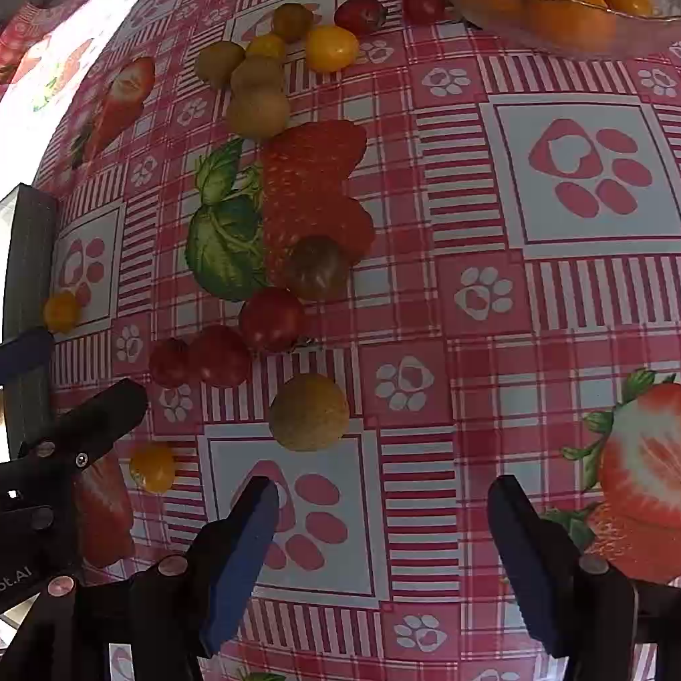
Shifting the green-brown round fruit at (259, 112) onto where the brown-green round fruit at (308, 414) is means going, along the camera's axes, 3 cm to the right, 12 cm down and 1 cm back.
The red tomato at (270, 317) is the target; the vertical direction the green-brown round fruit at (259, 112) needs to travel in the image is down.
